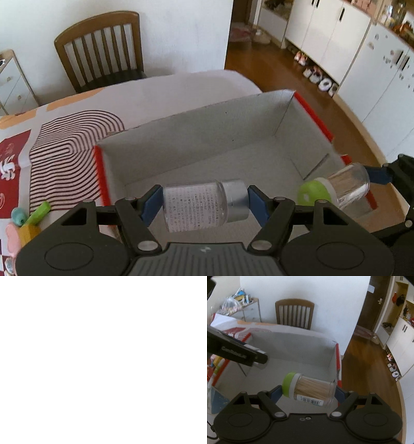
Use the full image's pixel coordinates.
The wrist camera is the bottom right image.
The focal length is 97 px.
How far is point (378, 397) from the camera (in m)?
0.071
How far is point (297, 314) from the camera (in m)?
1.062
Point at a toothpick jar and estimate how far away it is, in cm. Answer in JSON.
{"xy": [310, 388], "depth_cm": 11.5}
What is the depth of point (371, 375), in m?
1.326
